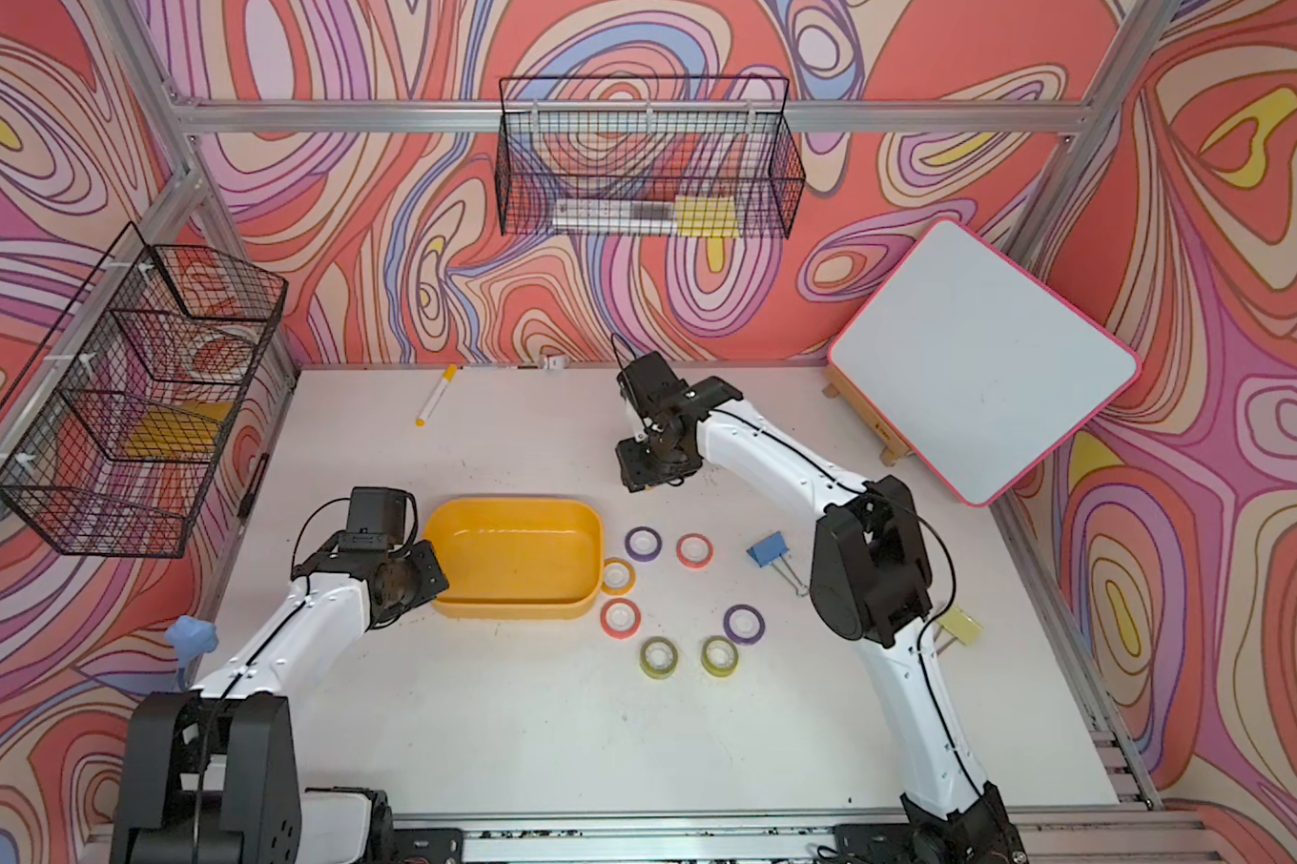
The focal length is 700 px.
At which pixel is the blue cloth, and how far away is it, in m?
(192, 638), 0.670 m
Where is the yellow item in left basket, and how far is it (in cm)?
(178, 429), 72.5 cm
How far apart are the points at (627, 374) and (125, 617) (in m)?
0.67
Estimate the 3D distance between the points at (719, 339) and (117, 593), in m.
0.95
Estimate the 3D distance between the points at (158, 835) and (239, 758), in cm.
7.0
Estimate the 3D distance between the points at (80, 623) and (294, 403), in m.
0.49
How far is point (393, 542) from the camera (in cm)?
73.1
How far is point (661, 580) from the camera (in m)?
0.97
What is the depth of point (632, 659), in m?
0.90
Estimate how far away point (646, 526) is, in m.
1.01
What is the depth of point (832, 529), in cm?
58.4
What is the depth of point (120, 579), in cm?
83.8
